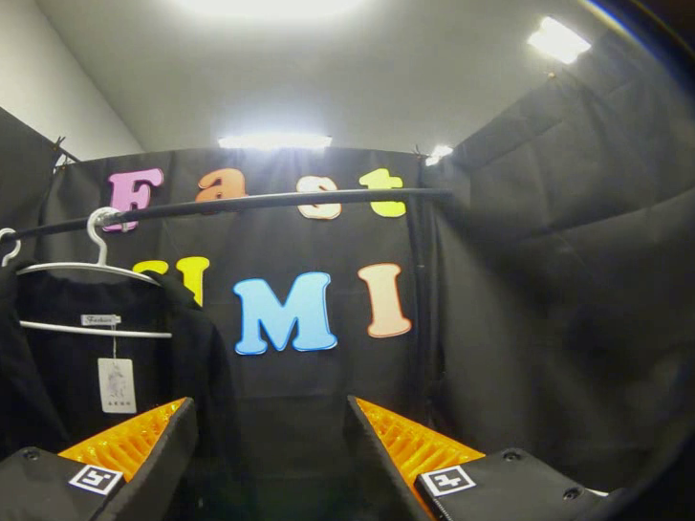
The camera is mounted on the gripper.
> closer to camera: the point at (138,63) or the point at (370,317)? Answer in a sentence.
Looking at the point at (138,63) and the point at (370,317), the camera sits closer to the point at (370,317).
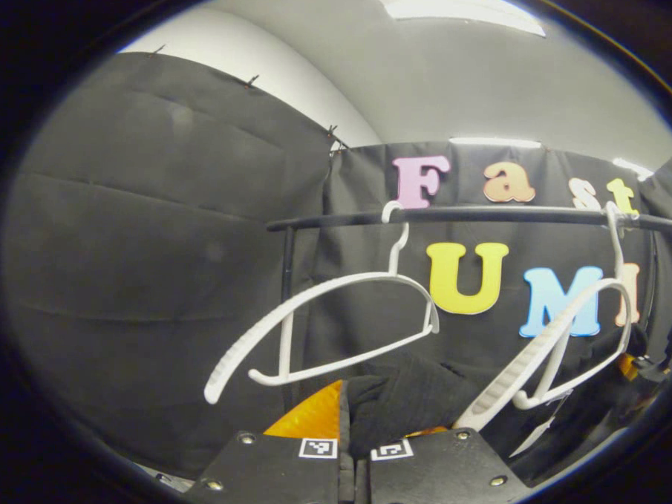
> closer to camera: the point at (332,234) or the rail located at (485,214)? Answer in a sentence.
Looking at the point at (332,234) and the rail located at (485,214), the camera sits closer to the rail located at (485,214).
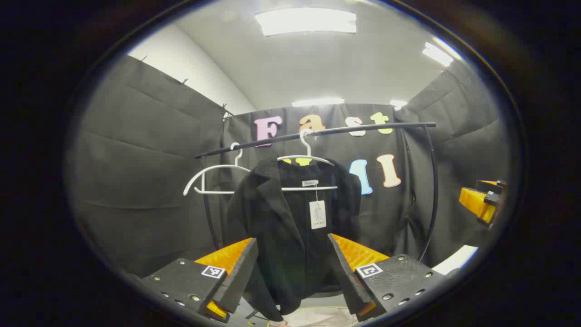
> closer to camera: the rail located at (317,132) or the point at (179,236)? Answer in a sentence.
Looking at the rail located at (317,132) and the point at (179,236), the camera sits closer to the rail located at (317,132).
